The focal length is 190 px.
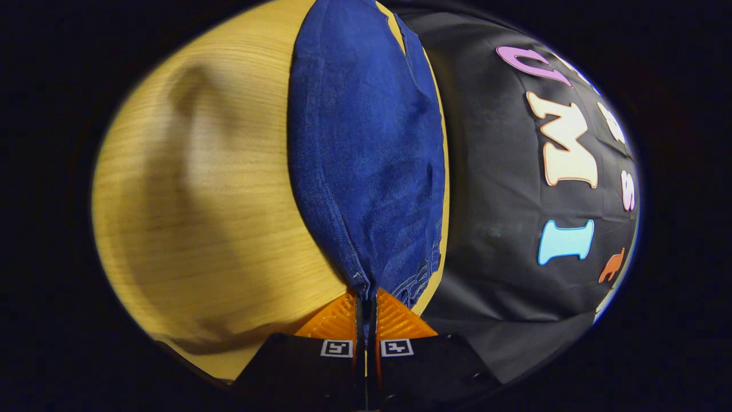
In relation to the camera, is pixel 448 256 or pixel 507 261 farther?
pixel 448 256

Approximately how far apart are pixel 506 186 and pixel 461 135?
0.263m

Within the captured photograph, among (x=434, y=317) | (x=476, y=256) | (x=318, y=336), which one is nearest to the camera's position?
(x=318, y=336)

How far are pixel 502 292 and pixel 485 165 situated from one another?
555 mm

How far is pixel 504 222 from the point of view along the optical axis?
0.501 metres

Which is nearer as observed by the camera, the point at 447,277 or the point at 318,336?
the point at 318,336

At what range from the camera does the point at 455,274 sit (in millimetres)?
629

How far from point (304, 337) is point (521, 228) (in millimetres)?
688

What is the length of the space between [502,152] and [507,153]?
0.018 meters

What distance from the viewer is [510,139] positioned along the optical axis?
17.07 inches

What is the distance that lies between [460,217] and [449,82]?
0.617 m

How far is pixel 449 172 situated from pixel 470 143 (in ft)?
0.493

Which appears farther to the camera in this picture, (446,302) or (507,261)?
(446,302)

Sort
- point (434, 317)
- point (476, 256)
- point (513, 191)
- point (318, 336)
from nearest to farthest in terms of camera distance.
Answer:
point (318, 336), point (513, 191), point (476, 256), point (434, 317)

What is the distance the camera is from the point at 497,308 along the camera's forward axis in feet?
1.681

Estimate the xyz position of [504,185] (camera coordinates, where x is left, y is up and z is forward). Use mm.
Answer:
(-463, 97, 485)

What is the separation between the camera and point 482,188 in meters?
0.539

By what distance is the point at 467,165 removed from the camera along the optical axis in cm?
56.1

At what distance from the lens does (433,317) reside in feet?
2.293

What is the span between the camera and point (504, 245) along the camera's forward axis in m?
0.507

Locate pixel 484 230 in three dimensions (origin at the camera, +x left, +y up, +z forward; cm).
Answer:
(-41.4, -7.9, 55.1)

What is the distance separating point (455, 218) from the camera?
24.23 inches

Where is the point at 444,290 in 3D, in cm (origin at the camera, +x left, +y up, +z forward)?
(-32.6, -38.6, 66.0)
